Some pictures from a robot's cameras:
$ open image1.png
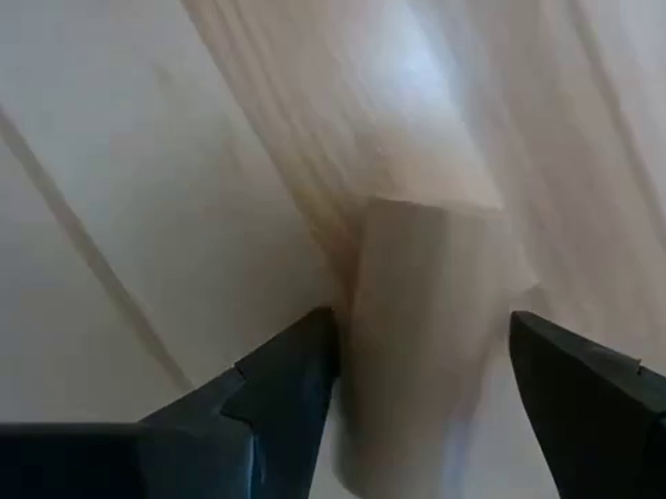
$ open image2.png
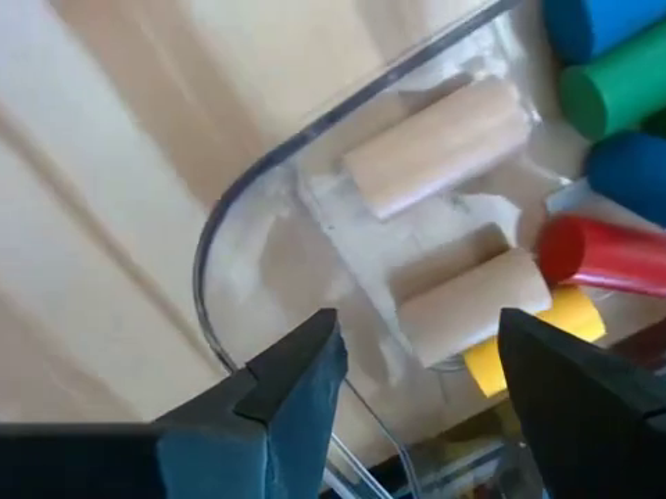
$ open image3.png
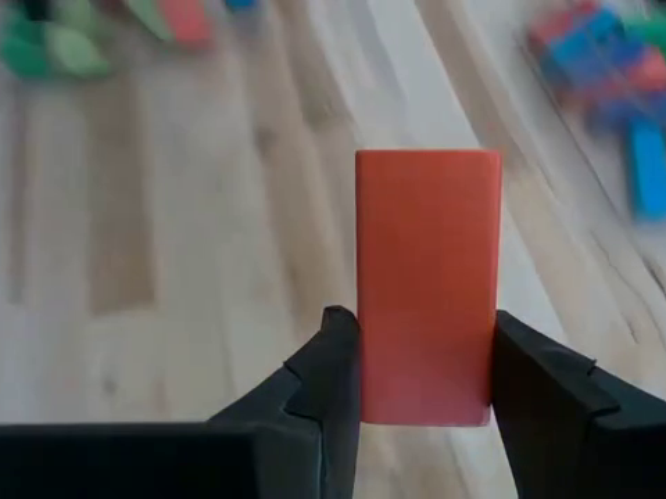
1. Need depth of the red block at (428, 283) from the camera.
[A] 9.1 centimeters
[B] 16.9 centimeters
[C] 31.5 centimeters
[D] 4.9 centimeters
A
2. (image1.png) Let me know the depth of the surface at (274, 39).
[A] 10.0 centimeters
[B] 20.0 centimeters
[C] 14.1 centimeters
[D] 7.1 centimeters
A
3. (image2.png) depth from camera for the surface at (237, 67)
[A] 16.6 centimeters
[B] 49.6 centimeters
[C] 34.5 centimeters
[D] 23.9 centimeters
A
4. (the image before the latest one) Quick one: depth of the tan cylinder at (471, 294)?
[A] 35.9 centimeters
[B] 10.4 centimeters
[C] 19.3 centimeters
C
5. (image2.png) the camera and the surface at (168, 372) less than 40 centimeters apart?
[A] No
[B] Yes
B
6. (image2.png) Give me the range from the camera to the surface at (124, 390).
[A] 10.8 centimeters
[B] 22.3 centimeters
B
